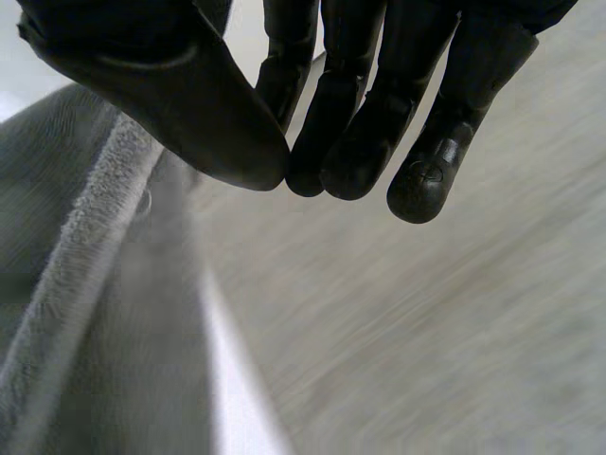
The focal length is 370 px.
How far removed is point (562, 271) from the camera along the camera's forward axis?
521 mm

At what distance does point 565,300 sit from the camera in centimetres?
50.9

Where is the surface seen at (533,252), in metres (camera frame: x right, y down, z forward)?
(0.345, 0.042, 0.546)

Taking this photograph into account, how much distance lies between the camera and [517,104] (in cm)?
63.1

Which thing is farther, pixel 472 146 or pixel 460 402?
pixel 472 146

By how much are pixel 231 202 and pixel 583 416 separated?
2.269ft

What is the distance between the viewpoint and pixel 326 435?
0.582m

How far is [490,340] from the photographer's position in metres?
0.531

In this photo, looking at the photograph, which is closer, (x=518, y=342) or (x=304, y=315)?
(x=518, y=342)

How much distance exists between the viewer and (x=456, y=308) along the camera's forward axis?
22.21 inches

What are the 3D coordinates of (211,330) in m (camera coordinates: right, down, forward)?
(-0.154, 0.185, 0.653)

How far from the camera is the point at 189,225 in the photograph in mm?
863

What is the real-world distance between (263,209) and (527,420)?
56.3cm

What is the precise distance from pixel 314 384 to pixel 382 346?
13.0 cm

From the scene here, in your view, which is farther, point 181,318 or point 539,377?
point 181,318

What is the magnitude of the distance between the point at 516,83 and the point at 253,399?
701mm

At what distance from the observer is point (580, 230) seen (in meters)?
0.529

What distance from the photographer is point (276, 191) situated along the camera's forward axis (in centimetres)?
79.1

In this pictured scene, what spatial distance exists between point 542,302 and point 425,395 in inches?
8.32

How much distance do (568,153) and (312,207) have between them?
0.430m

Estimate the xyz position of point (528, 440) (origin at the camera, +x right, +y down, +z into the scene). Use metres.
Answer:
(0.294, 0.277, 0.475)
